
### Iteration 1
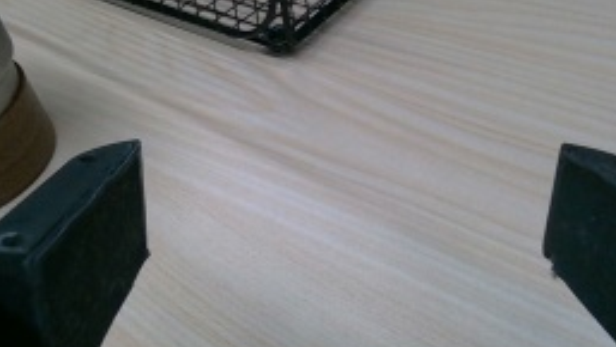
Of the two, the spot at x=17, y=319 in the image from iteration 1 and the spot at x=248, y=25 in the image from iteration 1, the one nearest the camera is the spot at x=17, y=319 in the image from iteration 1.

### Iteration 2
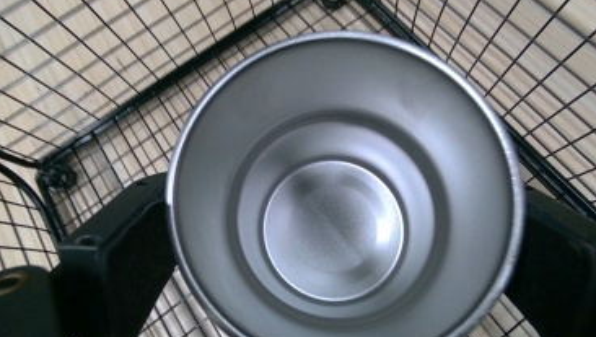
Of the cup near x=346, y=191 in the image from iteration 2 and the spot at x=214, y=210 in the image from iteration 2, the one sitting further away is the cup near x=346, y=191 in the image from iteration 2.
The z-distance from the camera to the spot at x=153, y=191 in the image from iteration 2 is 7.2 centimeters.
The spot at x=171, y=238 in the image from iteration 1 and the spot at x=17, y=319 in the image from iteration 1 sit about 12.3 centimeters from each other.
